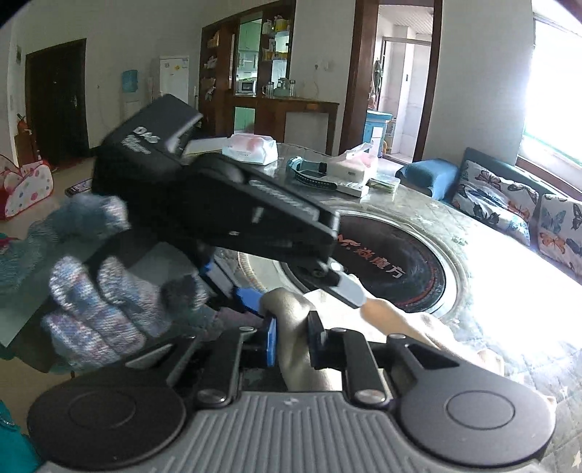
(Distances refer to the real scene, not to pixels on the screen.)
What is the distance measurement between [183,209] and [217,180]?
2.8 centimetres

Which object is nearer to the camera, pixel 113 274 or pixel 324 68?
pixel 113 274

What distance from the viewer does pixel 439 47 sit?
144.9 centimetres

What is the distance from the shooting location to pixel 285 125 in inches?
101.05

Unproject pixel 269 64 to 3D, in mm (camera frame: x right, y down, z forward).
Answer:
(-289, -2437, 2893)

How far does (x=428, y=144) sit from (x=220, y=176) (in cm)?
229.6

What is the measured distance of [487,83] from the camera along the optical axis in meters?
1.322

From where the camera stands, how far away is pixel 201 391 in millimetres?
58

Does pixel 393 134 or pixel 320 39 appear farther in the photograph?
pixel 393 134

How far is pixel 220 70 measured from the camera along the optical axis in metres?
3.543

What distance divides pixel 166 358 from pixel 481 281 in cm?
40.5

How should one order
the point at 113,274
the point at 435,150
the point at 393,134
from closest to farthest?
the point at 113,274
the point at 435,150
the point at 393,134

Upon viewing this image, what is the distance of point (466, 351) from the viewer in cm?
21.2

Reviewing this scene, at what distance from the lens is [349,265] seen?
338 mm

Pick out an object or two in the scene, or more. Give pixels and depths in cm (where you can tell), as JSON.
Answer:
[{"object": "watch", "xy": [309, 175], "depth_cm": 57.4}, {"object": "garment", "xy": [418, 327], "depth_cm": 21.6}, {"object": "table", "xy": [436, 203], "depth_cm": 56.1}, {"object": "dotted play tent", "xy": [25, 189]}]

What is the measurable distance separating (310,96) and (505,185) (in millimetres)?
2100

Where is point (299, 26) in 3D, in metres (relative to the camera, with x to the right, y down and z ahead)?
(0.085, -2.507, 2.228)

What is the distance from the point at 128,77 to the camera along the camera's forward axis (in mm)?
3029
